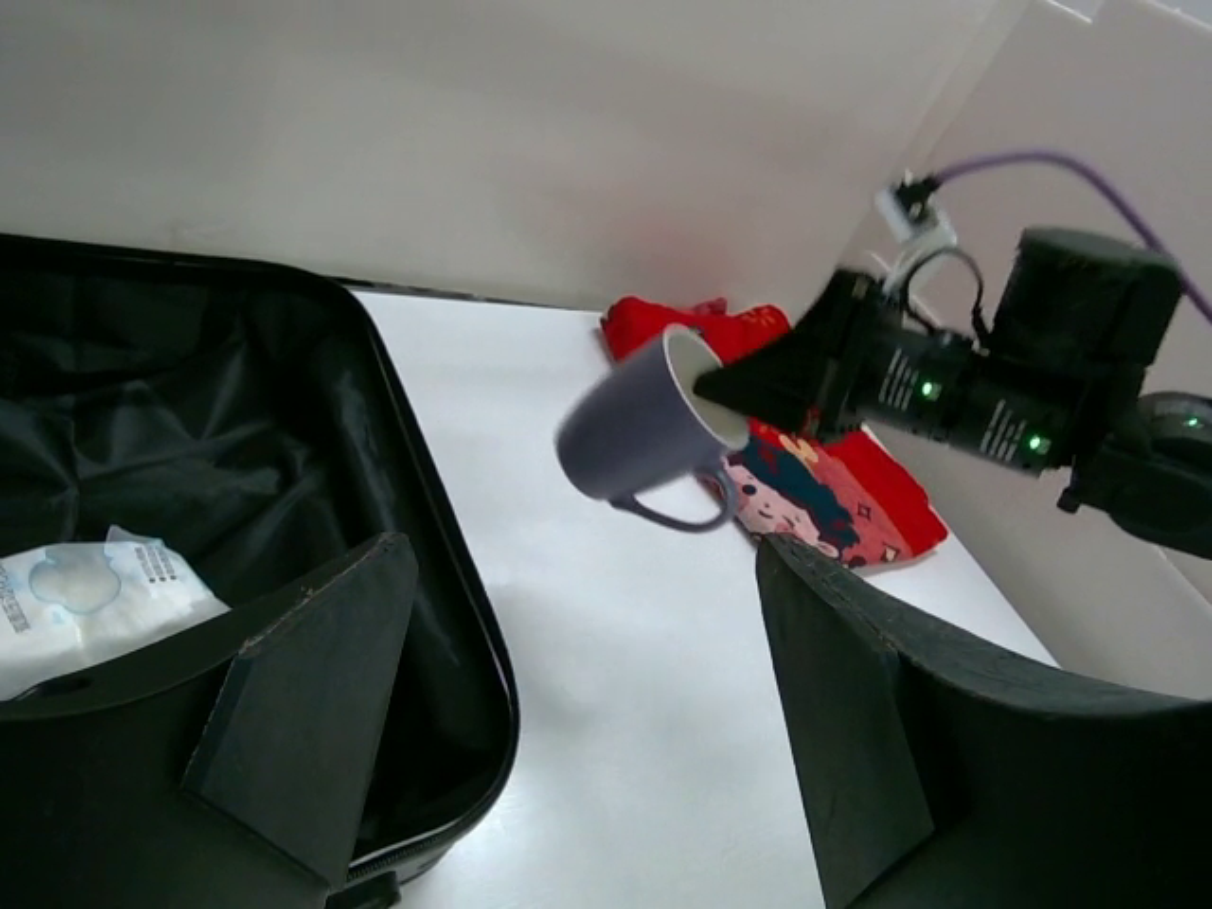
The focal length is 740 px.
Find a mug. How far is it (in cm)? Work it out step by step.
Location: (637, 436)
Opposite edges: (592, 497), (723, 407)
Size in pixels = √((723 − 592)² + (497 − 407)²) = 159 px
Physical size ≈ 9.6 cm
Distance from the camera = focal length × physical size ÷ size in pixels = 740 × 9.6 ÷ 159 = 44.7 cm
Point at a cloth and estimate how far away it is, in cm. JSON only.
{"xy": [832, 483], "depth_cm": 79.5}
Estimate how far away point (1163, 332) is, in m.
0.331
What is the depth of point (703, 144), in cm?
79.0
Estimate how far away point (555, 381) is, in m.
0.752
